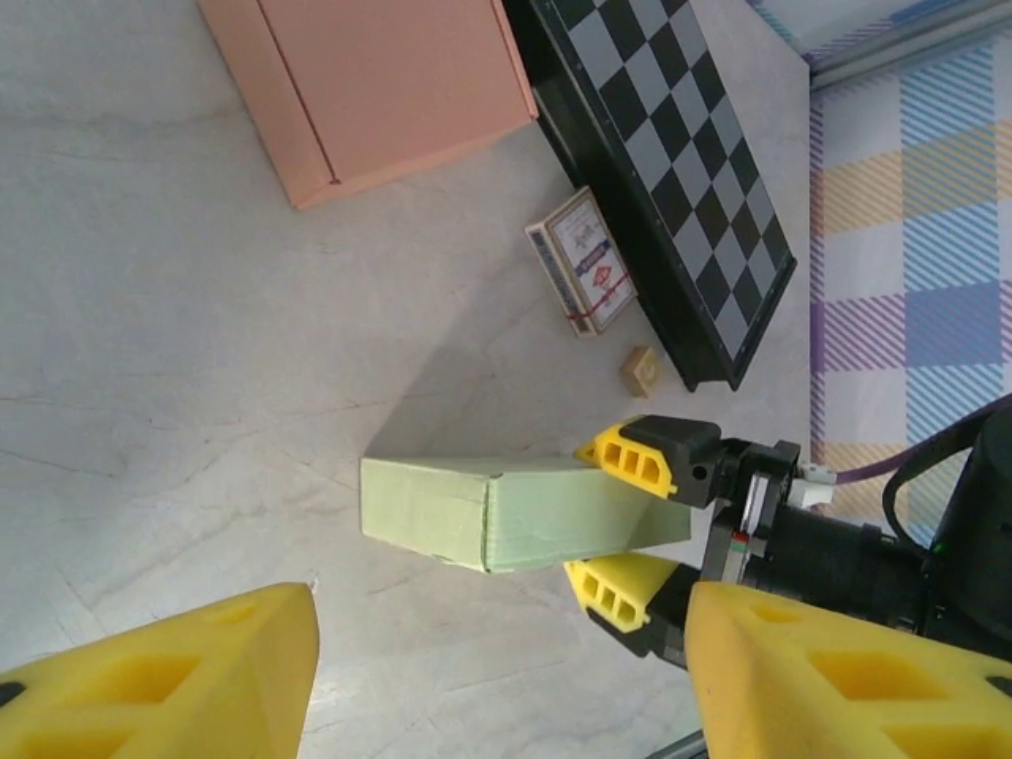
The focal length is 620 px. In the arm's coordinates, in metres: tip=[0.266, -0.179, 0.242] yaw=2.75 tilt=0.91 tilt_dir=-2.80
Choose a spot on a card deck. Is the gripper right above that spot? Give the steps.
Card deck: pixel (587, 282)
Going straight down, the gripper lands at: (128, 510)
Gap right in the image ≈ 0.263 m
Gap up in the image ≈ 0.136 m
Image right, in the arm's axes = (cos(yaw), sin(yaw)) = (cos(2.75), sin(2.75)) = (-0.924, 0.382)
Image up, in the arm's axes = (-sin(yaw), cos(yaw)) = (-0.382, -0.924)
Move = gap right * image right + gap up * image up = 0.263 * (-0.924, 0.382) + 0.136 * (-0.382, -0.924) = (-0.295, -0.025) m
Target = tip + move = (0.266, -0.179) + (-0.295, -0.025) = (-0.029, -0.204) m
Length of the move = sqrt((-0.295)^2 + (-0.025)^2) = 0.296 m
Lined up (within 0.02 m)? 0.296 >= 0.02, so no
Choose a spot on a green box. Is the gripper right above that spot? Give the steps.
Green box: pixel (506, 509)
Going straight down, the gripper lands at: (128, 510)
Gap right in the image ≈ 0.117 m
Gap up in the image ≈ -0.001 m
Image right, in the arm's axes = (cos(yaw), sin(yaw)) = (cos(2.75), sin(2.75)) = (-0.924, 0.382)
Image up, in the arm's axes = (-sin(yaw), cos(yaw)) = (-0.382, -0.924)
Move = gap right * image right + gap up * image up = 0.117 * (-0.924, 0.382) + (-0.001) * (-0.382, -0.924) = (-0.108, 0.046) m
Target = tip + move = (0.266, -0.179) + (-0.108, 0.046) = (0.158, -0.133) m
Length of the move = sqrt((-0.108)^2 + 0.046^2) = 0.117 m
Lined up (within 0.02 m)? 0.117 >= 0.02, so no
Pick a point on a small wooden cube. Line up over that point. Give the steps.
Small wooden cube: pixel (641, 372)
Going straight down, the gripper lands at: (128, 510)
Gap right in the image ≈ 0.332 m
Gap up in the image ≈ 0.080 m
Image right, in the arm's axes = (cos(yaw), sin(yaw)) = (cos(2.75), sin(2.75)) = (-0.924, 0.382)
Image up, in the arm's axes = (-sin(yaw), cos(yaw)) = (-0.382, -0.924)
Move = gap right * image right + gap up * image up = 0.332 * (-0.924, 0.382) + 0.080 * (-0.382, -0.924) = (-0.337, 0.053) m
Target = tip + move = (0.266, -0.179) + (-0.337, 0.053) = (-0.071, -0.126) m
Length of the move = sqrt((-0.337)^2 + 0.053^2) = 0.341 m
Lined up before the move (within 0.02 m)? 0.341 >= 0.02, so no
